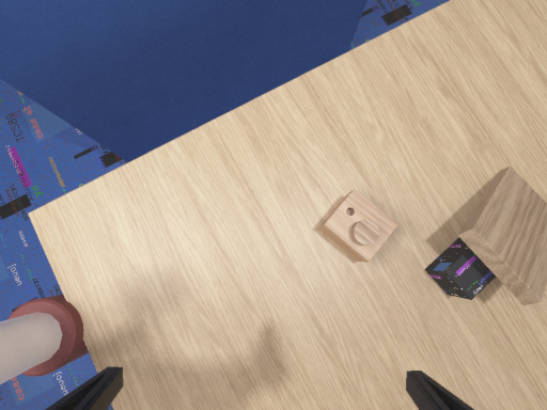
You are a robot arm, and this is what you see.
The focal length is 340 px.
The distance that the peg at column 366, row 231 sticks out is 2 cm.
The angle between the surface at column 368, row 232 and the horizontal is 0°.
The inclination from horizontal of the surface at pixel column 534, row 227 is 30°.
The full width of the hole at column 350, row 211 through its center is 1 cm.
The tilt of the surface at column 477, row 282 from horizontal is 0°.
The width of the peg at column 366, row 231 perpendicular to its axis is 3 cm.
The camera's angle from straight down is 9°.
